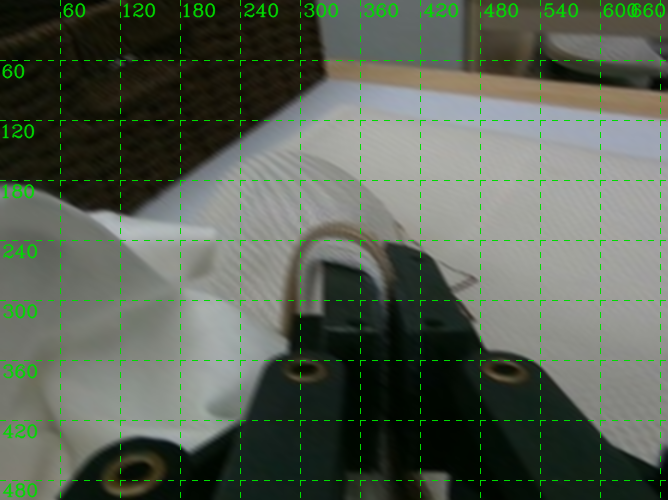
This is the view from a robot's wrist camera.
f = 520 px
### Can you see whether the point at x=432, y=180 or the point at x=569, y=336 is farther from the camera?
point at x=432, y=180

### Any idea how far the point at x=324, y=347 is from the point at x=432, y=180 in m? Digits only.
0.242

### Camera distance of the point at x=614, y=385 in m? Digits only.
0.188

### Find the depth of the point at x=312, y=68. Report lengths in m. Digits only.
0.443

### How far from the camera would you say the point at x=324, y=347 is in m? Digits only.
0.082

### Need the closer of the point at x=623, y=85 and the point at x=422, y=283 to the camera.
point at x=422, y=283

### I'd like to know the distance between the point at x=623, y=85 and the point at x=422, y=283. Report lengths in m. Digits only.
1.678

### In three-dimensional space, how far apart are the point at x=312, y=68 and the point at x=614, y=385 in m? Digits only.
0.348

